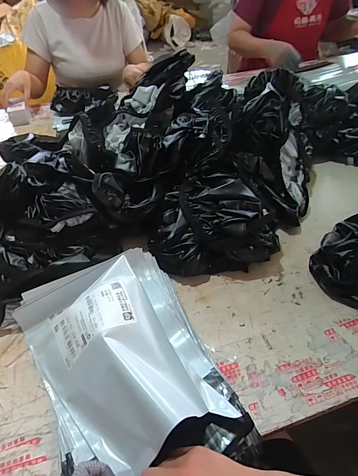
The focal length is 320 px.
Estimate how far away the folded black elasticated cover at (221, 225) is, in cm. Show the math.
Edge pixels: (148, 243), (279, 243)
Actual size ≈ 25.7 cm
Size in the image = 279 − 148 = 131 px
Depth = focal length × actual size / size in the image = 320 × 25.7 / 131 = 62.8 cm
